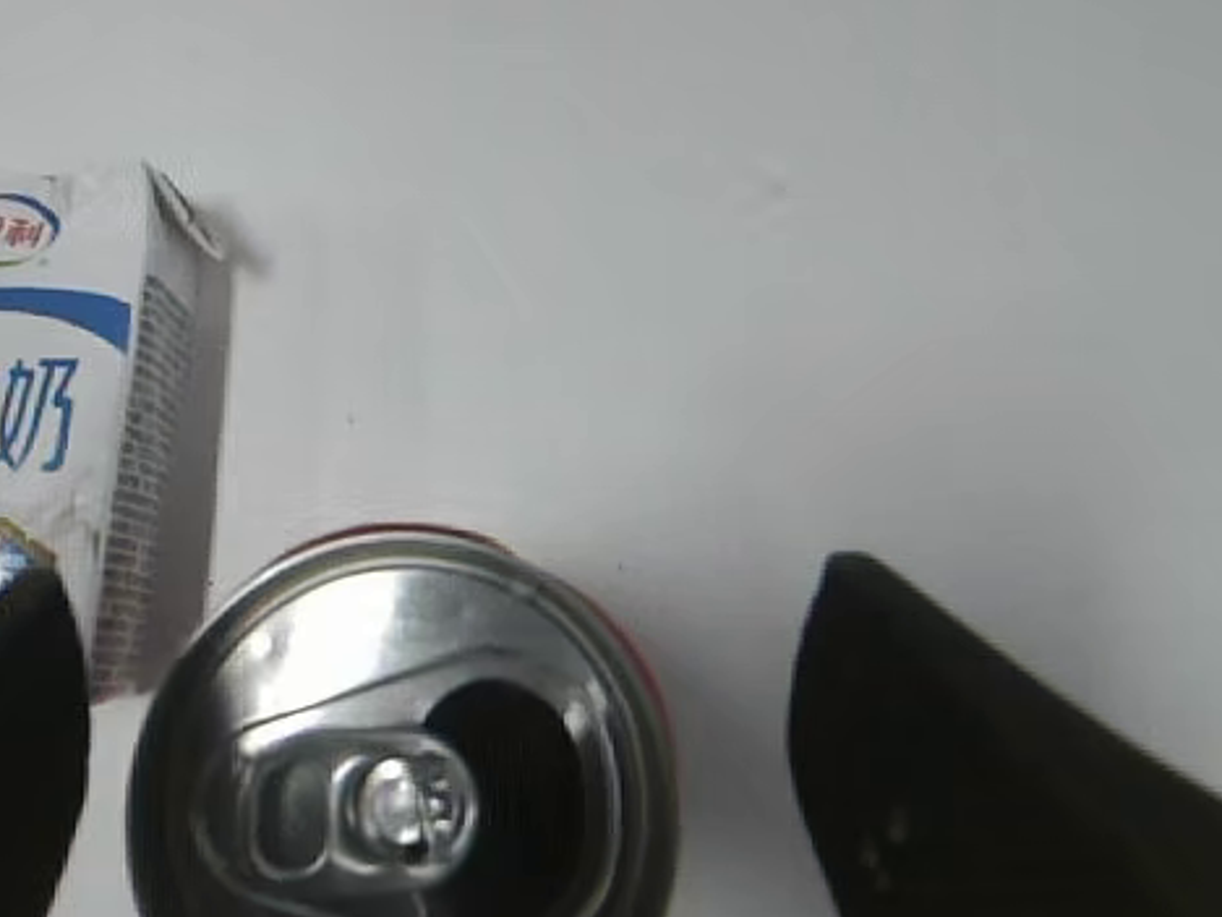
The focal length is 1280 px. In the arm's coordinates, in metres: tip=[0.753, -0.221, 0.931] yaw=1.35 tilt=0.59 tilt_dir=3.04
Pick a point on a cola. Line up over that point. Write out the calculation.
Cola: at (403, 816)
Going straight down, the gripper lands at: (447, 668)
Gap right in the picture: about -0.004 m
Gap up in the picture: about -0.013 m
Picture right, in the arm's axes = (cos(yaw), sin(yaw)) = (cos(1.35), sin(1.35)) = (0.219, 0.976)
Picture up, in the arm's axes = (-sin(yaw), cos(yaw)) = (-0.976, 0.219)
Move = gap right * picture right + gap up * picture up = -0.004 * (0.219, 0.976) + (-0.013) * (-0.976, 0.219) = (0.012, -0.007) m
Target = tip + move = (0.753, -0.221) + (0.012, -0.007) = (0.765, -0.228) m
Distance to move = sqrt(0.012^2 + (-0.007)^2) = 0.014 m
Already lined up (within 0.02 m)? 0.014 < 0.02, so yes
